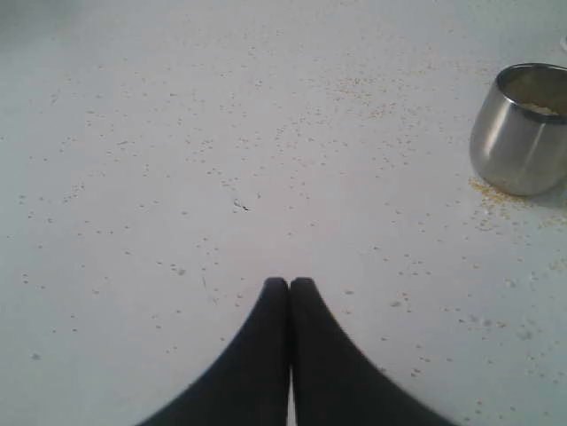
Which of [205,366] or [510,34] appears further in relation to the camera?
[510,34]

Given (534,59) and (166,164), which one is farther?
(534,59)

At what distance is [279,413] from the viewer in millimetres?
61

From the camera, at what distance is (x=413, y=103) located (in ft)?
1.372

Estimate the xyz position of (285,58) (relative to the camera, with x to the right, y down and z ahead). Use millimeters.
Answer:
(4, -153, 493)

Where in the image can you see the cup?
(524, 128)

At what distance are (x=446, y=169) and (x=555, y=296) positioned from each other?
0.122m

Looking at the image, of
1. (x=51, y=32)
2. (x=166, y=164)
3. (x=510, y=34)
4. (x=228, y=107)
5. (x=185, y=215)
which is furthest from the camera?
(x=51, y=32)

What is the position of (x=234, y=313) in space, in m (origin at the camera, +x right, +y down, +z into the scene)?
(-0.029, 0.072, 0.262)

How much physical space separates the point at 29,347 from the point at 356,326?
0.187 metres

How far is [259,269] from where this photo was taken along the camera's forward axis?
0.933 feet

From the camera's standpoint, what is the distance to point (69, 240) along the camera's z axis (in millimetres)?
307

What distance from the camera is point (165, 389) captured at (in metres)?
0.232

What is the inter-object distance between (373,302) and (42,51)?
1.612 ft

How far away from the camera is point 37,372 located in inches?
9.48

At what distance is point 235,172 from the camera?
35.4 cm

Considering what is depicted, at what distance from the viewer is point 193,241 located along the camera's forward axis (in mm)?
303

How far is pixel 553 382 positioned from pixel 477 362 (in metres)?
0.037
